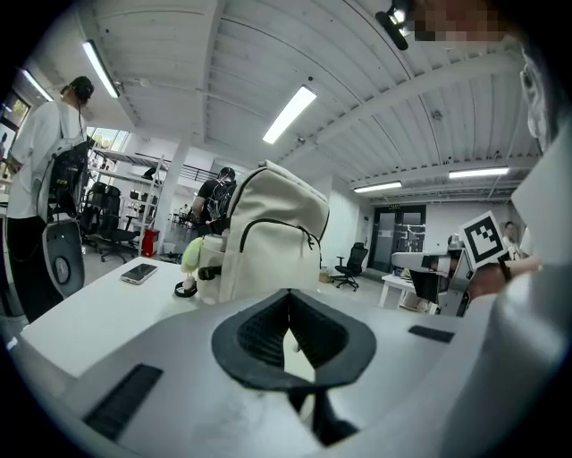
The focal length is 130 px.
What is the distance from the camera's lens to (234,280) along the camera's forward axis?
267 mm

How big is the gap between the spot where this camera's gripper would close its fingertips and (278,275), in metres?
0.197

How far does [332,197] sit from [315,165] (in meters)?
0.934

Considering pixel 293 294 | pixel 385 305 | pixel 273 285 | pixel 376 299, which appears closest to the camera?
pixel 293 294

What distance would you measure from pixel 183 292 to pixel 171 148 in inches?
201.54

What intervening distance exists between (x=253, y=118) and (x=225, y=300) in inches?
109.70

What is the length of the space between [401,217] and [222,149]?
584.8 centimetres

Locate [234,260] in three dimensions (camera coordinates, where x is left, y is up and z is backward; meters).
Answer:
(0.111, -0.075, -0.271)

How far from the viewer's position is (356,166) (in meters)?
2.925

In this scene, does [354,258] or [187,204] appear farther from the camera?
[187,204]

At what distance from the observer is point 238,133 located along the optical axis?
8.291 ft

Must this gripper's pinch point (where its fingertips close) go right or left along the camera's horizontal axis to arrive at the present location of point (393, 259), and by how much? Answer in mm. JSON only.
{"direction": "right", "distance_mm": 201}

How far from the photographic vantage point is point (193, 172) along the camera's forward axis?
13.601 ft

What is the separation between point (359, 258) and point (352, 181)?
2.220 metres

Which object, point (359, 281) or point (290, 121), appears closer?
point (290, 121)

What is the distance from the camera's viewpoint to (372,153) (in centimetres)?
228.9

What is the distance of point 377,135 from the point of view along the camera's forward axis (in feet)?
5.850

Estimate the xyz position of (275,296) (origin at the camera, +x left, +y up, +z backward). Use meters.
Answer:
(0.008, -0.053, -0.093)

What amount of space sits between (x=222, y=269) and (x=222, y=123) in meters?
3.125

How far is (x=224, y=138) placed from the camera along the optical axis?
271.3cm

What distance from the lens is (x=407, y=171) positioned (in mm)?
2369

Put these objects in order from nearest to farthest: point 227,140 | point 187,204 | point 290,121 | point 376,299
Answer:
1. point 290,121
2. point 376,299
3. point 227,140
4. point 187,204

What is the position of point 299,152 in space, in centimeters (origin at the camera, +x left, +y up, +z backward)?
(-27.0, 153.0, -263.3)

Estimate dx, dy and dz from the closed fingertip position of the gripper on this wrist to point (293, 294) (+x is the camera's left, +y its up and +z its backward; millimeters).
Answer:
(3, 0, 14)

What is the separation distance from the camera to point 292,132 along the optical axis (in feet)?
7.481

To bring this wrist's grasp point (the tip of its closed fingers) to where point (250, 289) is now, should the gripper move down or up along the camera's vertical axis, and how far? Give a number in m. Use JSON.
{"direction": "down", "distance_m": 0.084}

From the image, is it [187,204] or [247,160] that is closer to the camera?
[247,160]
